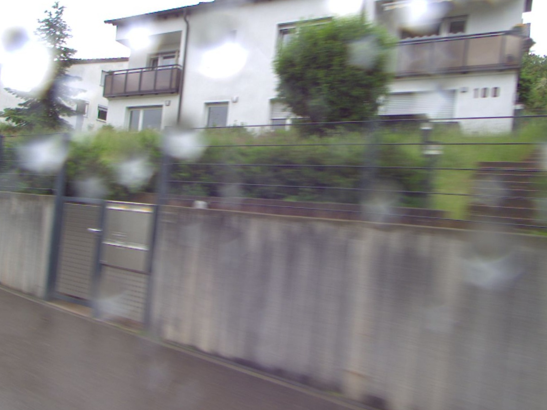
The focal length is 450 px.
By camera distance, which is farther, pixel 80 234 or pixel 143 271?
pixel 80 234

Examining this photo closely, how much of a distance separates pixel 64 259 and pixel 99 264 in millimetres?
714

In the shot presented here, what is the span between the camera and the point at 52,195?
687cm

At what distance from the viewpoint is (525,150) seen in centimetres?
954

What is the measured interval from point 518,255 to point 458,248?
0.41 meters

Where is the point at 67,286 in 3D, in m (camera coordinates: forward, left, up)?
(6.11, 2.89, -1.09)

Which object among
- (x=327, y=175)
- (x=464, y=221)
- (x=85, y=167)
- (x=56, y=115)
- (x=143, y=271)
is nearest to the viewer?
(x=464, y=221)

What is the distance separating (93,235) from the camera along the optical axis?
591cm

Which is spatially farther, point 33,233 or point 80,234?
point 33,233

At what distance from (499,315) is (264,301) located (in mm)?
2066

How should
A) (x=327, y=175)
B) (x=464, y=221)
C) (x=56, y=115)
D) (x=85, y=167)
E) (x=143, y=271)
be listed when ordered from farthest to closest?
(x=56, y=115), (x=85, y=167), (x=327, y=175), (x=143, y=271), (x=464, y=221)

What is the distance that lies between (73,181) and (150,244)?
7.43 feet

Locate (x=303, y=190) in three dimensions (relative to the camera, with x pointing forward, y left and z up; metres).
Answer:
(6.04, -0.38, 0.18)

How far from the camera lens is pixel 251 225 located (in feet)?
15.3

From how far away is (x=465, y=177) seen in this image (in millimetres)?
7412

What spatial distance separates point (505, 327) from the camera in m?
3.51

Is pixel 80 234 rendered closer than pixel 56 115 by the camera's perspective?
Yes

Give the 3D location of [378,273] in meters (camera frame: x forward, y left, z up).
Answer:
(3.99, -0.92, -0.58)

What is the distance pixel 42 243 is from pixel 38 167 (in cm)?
134

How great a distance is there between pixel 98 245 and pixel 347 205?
10.8 feet

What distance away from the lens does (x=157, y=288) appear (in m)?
5.18

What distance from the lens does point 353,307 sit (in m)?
4.06

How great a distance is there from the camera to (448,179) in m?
7.33
